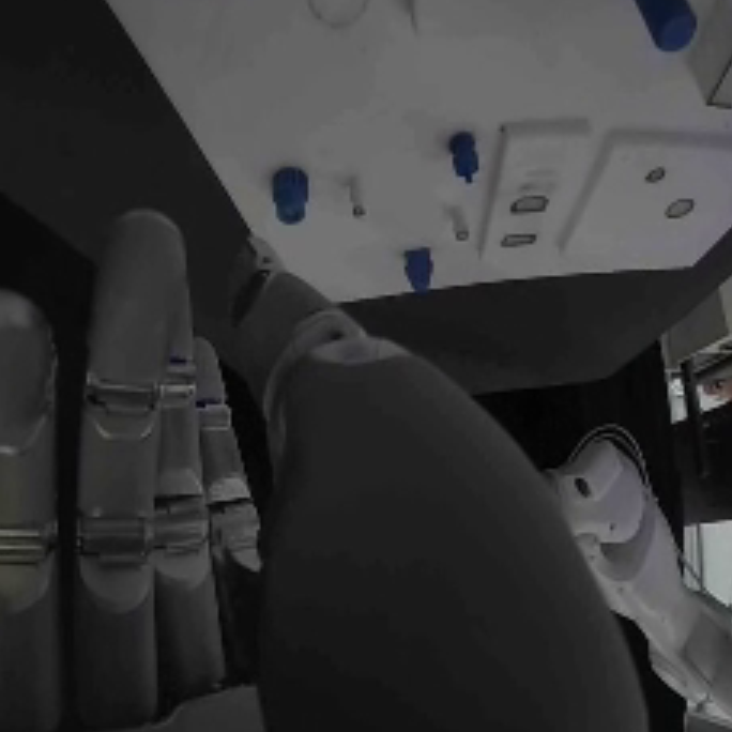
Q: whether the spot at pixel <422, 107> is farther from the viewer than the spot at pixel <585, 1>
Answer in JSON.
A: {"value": true}
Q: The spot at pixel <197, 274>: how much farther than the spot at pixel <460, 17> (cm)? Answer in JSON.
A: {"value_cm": 17.1}
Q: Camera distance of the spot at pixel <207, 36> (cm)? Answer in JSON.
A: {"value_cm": 15.3}
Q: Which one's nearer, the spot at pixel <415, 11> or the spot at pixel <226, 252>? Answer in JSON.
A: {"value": "spot at pixel <415, 11>"}
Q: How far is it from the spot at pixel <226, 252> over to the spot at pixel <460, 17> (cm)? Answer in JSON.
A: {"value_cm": 20.9}
